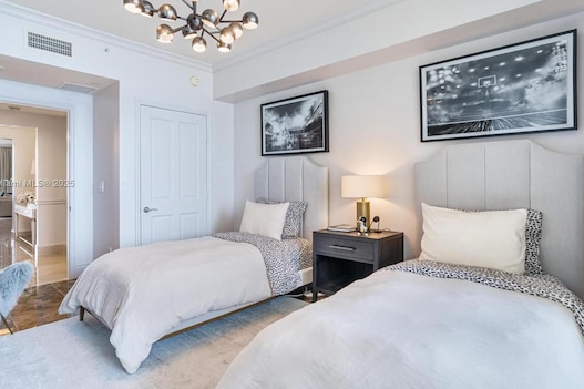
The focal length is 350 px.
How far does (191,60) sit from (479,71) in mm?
3247

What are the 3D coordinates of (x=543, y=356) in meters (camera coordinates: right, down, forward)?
(0.90, 0.58, 1.28)

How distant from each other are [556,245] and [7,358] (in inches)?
152

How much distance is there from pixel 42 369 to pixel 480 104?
3653 mm

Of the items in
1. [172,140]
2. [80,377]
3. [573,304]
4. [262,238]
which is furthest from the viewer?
[172,140]

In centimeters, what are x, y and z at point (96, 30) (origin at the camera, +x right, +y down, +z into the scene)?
(-198, -167, 348)

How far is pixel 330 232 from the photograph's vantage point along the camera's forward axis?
331cm

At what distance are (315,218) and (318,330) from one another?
249 cm

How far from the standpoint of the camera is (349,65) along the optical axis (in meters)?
3.41

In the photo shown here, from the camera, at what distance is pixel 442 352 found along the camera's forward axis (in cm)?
123

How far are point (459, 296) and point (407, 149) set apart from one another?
1774mm

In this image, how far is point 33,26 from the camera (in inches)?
124

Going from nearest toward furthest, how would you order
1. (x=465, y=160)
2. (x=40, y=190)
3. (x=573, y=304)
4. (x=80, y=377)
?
(x=573, y=304) < (x=80, y=377) < (x=465, y=160) < (x=40, y=190)

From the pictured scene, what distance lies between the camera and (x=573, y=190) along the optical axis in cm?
237

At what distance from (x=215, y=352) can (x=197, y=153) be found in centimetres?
274

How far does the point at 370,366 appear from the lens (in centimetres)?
122

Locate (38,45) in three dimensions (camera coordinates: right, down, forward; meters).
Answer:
(-2.36, -1.38, 3.18)

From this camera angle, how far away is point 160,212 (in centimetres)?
424

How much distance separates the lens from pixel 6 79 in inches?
146

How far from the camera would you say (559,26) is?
8.08ft

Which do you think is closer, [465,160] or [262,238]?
[465,160]

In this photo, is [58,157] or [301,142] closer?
[301,142]
